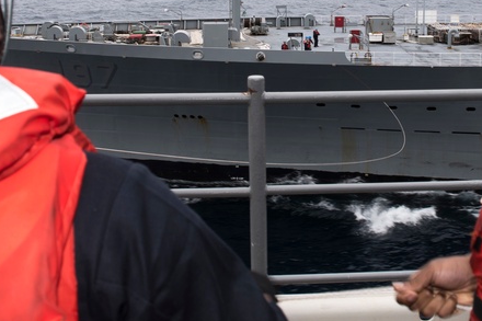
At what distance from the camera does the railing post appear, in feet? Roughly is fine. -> 10 ft from the camera.
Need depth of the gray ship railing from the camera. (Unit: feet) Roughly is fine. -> Roughly 11 ft from the viewpoint.
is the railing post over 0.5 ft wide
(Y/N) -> N
